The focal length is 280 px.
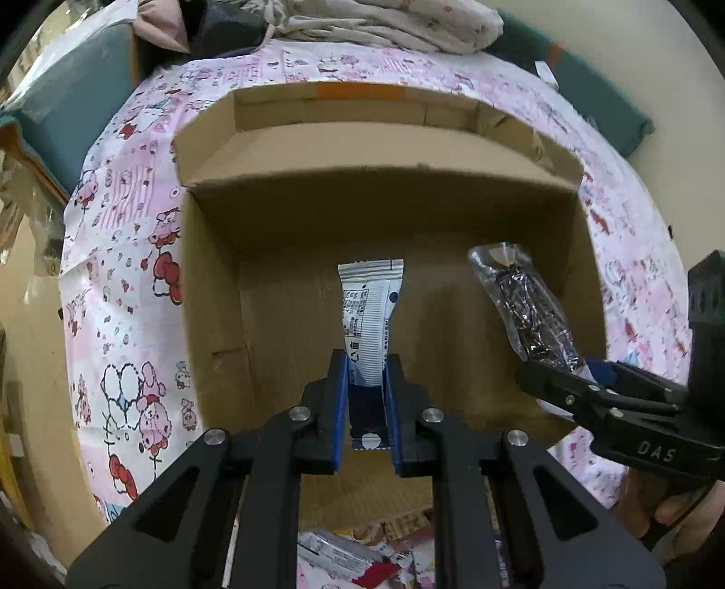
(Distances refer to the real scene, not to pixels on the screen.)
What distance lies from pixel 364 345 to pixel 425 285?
138mm

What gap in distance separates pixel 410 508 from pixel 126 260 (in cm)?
33.3

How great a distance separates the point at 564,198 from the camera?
0.589 ft

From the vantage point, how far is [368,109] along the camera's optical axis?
25.5 centimetres

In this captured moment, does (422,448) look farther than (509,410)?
No

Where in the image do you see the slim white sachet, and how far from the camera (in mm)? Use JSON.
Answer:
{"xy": [369, 313], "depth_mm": 113}

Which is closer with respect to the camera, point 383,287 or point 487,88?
point 383,287

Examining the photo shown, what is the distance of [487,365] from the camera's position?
0.232m

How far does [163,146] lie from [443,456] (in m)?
0.442

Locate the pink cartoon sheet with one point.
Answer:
[123, 272]

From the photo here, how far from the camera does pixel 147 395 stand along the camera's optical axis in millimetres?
179

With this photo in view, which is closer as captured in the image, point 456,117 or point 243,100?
point 243,100

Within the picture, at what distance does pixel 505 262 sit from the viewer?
0.185 m

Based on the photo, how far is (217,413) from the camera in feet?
0.366

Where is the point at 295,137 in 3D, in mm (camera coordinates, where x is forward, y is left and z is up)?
(178, 50, 112)

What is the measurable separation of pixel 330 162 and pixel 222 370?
124 millimetres

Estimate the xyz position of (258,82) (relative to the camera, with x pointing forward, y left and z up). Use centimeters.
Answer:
(37.8, 19.3, 37.9)

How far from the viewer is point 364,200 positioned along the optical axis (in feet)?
0.539

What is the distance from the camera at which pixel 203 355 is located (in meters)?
0.112
